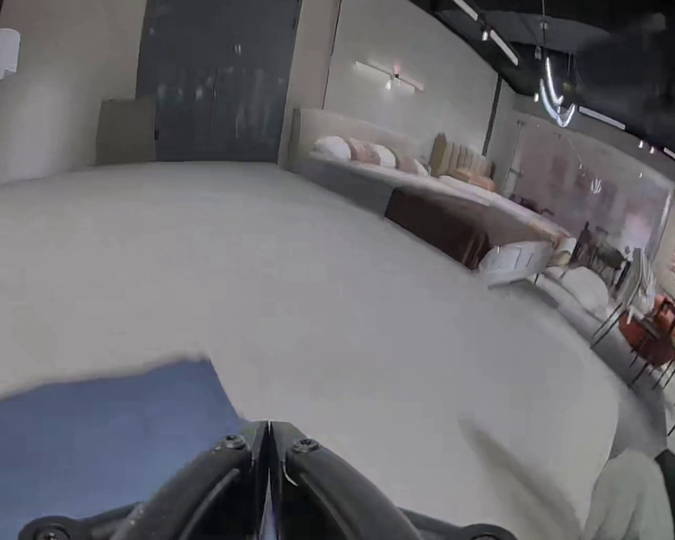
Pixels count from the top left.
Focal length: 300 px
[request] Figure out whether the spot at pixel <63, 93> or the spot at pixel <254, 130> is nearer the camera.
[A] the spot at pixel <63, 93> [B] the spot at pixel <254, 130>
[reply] A
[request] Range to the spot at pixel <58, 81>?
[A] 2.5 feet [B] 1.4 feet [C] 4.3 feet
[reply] C
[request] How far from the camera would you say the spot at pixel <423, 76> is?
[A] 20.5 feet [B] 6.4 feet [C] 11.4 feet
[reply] C
